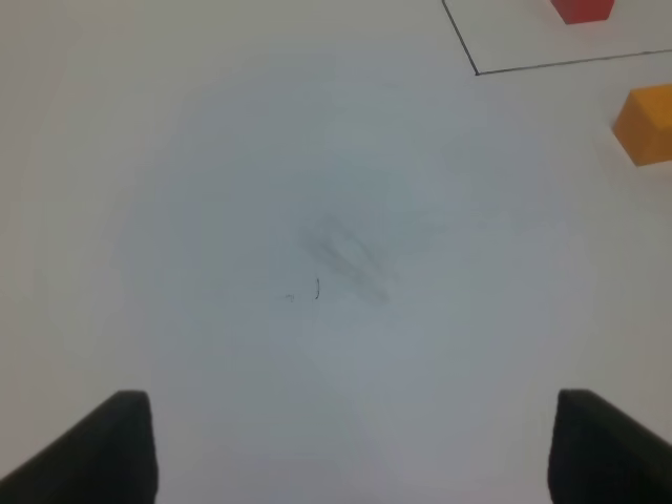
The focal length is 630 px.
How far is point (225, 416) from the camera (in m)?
0.361
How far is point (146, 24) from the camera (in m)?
0.553
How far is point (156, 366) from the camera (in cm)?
37.7
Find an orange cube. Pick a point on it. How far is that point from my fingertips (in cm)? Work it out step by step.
Where the fingertips would meet: pixel (359, 411), depth: about 12.4 cm
Orange cube: pixel (646, 124), depth: about 44.7 cm
Ahead = object depth - fingertip depth = 44.7 - 12.4 = 32.3 cm
Right of the fingertips: about 20.8 cm
Down from the fingertips: about -12.2 cm
Total distance = sqrt(ahead^2 + right^2 + down^2) = sqrt(32.3^2 + 20.8^2 + (-12.2)^2) = 40.3 cm
